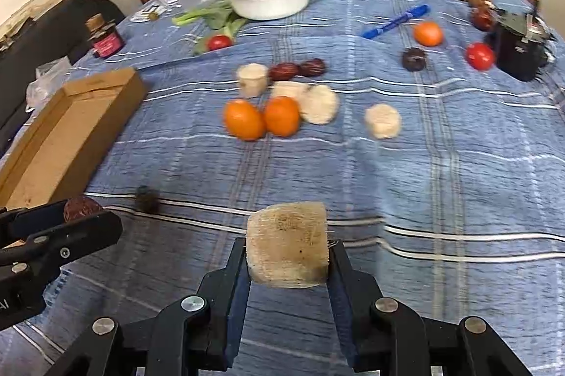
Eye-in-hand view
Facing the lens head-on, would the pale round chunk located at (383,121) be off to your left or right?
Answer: left
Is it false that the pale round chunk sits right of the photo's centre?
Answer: no
